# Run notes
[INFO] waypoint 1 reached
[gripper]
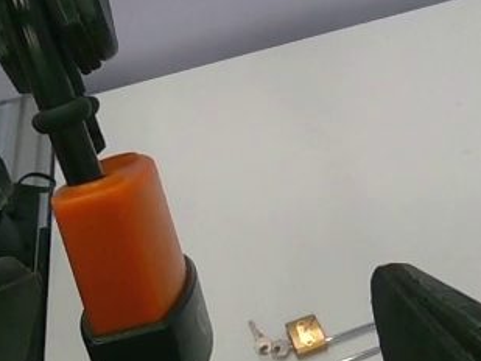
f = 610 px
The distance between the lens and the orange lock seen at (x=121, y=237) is ten centimetres.
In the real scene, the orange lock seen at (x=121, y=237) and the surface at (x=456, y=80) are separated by sixty-five centimetres, point to point.
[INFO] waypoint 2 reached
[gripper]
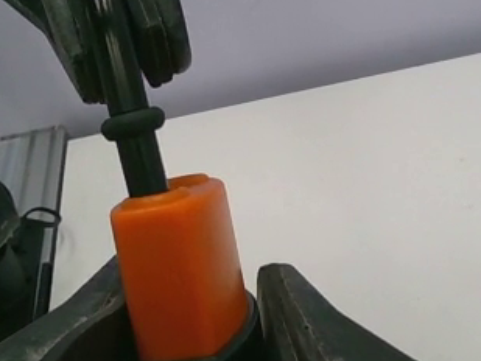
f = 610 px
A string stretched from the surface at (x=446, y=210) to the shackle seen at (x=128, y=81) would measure fifty-six centimetres.
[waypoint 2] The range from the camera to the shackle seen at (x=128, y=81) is eleven centimetres.
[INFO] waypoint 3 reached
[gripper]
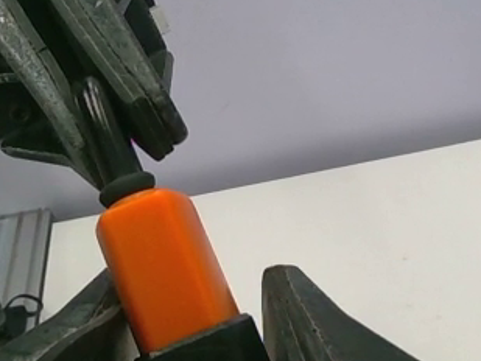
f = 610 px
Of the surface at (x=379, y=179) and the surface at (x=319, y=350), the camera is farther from the surface at (x=379, y=179).
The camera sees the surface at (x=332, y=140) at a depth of ninety centimetres.
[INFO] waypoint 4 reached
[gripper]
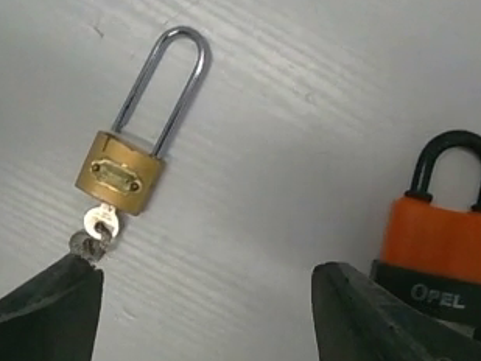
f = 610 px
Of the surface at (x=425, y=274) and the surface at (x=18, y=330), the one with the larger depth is the surface at (x=425, y=274).
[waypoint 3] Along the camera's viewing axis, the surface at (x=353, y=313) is sixty-nine centimetres out.
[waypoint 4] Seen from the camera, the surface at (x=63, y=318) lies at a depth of twelve centimetres.
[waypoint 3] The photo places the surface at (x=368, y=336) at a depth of nine centimetres.
